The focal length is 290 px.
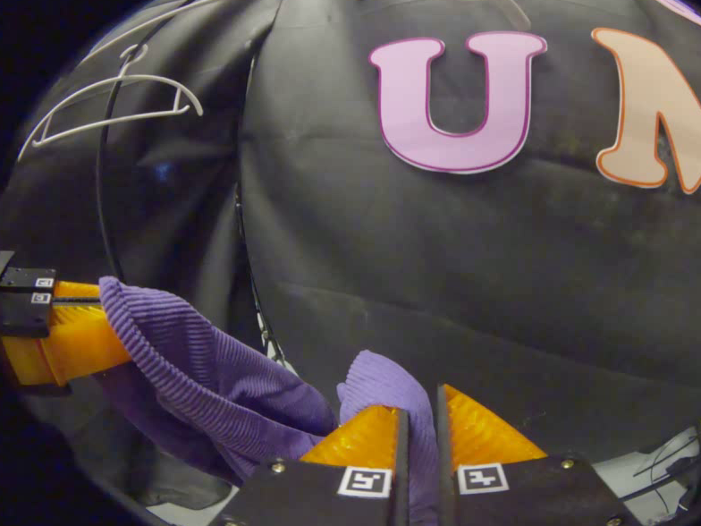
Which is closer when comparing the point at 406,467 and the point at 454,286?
the point at 406,467

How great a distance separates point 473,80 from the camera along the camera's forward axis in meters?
0.319

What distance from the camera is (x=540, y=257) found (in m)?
0.341

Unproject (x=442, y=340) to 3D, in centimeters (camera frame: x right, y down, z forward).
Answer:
(16.0, 15.9, 47.6)

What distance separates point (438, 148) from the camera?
0.385 meters

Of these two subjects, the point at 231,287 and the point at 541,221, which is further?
the point at 231,287

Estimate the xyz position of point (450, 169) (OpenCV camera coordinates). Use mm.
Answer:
(141, -160, 384)

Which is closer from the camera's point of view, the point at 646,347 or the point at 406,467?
the point at 406,467

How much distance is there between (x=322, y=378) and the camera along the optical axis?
0.709 meters

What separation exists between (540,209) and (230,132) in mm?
657

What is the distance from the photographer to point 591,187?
0.269 m

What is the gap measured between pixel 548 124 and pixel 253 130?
57.9 cm

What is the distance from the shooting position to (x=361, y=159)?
0.462m

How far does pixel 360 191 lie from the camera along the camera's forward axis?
1.578 feet

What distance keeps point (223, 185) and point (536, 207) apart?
2.085 feet

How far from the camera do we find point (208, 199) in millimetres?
587

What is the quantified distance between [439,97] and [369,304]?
0.432 meters
